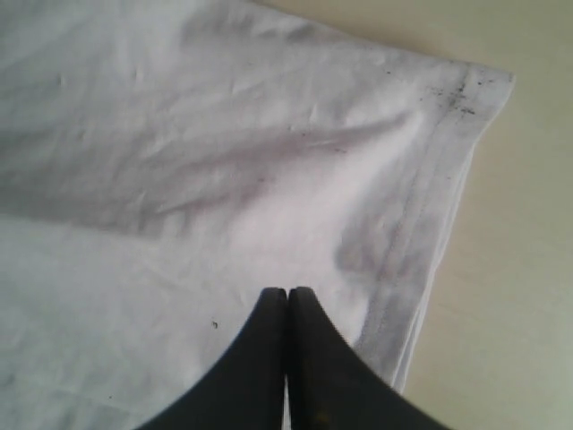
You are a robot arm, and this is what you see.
[request] How far does the cloth at (180, 134) sit from the hem at (430, 233)? (Unit: inches) Return JSON.
[reply] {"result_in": 5.0}
[request] Let me know the depth of the hem at (430, 233). (Unit: inches) Return JSON.
[reply] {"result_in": 8.4}
[request] If I'm looking through this camera, how far away is the cloth at (180, 134)? (Unit: inches) Return JSON.
[reply] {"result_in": 8.2}
[request] distance the spot at (456, 338) and the spot at (410, 208)
(Unit: inches) Return JSON.
[reply] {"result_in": 2.6}
